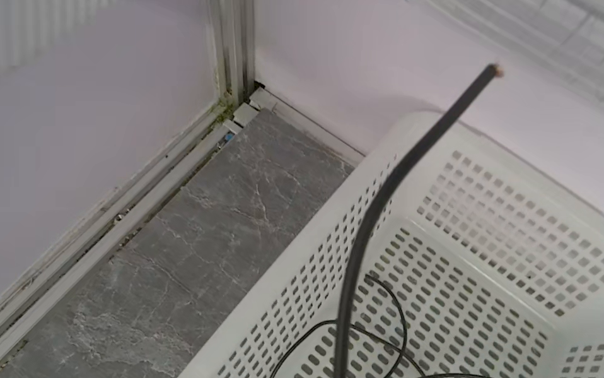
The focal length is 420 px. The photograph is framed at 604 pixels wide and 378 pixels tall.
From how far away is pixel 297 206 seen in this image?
43.0 cm

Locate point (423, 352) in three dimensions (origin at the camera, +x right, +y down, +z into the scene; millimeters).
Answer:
(108, 135, 359)

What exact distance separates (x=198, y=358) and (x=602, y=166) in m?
0.330

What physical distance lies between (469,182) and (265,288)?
0.207m

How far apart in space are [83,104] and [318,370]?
290 mm

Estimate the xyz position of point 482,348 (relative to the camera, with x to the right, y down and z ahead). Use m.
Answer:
(0.164, 0.135, 0.365)

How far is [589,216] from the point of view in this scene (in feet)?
1.074

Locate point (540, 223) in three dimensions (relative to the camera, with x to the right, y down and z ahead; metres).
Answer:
(0.202, 0.028, 0.348)

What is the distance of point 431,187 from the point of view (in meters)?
0.395

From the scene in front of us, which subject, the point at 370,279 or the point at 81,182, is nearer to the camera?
the point at 370,279

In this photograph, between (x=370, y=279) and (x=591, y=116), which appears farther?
(x=370, y=279)

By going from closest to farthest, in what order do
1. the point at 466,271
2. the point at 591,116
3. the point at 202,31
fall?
1. the point at 591,116
2. the point at 466,271
3. the point at 202,31

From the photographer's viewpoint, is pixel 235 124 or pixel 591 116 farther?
pixel 235 124

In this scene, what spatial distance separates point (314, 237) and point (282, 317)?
61 mm

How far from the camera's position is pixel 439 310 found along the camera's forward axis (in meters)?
0.380

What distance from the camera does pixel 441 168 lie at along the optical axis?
379 millimetres

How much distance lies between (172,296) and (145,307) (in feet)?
0.075

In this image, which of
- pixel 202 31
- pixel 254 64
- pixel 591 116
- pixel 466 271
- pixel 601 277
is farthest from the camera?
pixel 254 64

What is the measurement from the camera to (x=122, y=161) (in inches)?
18.08

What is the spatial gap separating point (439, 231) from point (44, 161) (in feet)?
1.177

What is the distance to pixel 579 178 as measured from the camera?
0.344 m

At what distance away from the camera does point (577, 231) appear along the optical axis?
33.2 centimetres

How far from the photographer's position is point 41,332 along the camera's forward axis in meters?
0.352
